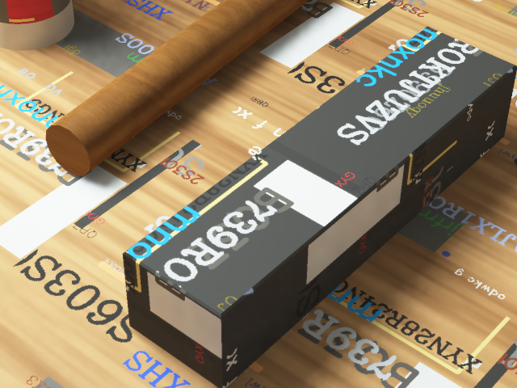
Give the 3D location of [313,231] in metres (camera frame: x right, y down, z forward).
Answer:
(0.019, 0.013, 0.405)

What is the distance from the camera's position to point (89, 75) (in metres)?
0.54

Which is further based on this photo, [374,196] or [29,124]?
[29,124]

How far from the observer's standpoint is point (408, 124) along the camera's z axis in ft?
1.48

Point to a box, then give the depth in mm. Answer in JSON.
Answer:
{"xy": [314, 204], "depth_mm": 416}

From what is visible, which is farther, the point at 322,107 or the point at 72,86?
the point at 72,86

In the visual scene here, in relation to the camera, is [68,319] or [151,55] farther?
[151,55]

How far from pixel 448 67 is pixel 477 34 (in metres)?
0.10

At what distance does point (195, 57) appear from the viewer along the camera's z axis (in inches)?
20.20

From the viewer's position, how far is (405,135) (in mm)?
446

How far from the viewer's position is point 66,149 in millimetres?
477

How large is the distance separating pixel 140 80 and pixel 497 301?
17.6 cm

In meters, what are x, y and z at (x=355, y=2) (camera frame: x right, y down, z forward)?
(0.049, -0.097, 0.587)

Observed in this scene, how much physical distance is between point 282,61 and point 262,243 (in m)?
0.17

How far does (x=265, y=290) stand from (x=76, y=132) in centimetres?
12.2

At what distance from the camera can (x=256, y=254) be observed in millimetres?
397

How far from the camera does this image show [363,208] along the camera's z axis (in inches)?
16.71

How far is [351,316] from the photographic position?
42.8 cm
